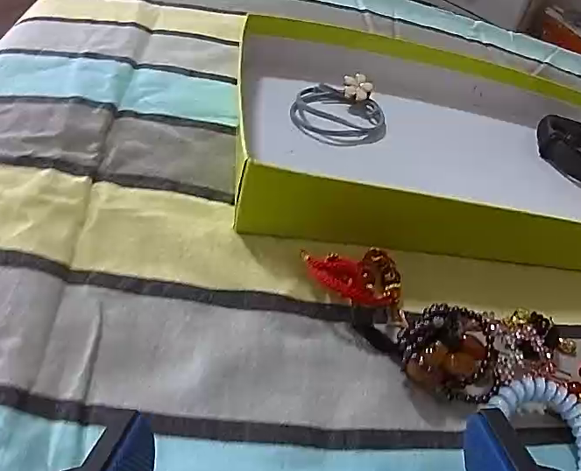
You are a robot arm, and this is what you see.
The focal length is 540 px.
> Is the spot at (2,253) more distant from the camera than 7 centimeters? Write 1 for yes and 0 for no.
1
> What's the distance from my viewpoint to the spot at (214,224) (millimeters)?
213 millimeters
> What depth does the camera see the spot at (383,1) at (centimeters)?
45.0 centimeters
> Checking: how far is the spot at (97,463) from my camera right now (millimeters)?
90 millimeters
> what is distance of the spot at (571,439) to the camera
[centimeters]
17.6 centimeters
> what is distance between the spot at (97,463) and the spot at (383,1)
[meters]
0.456 meters
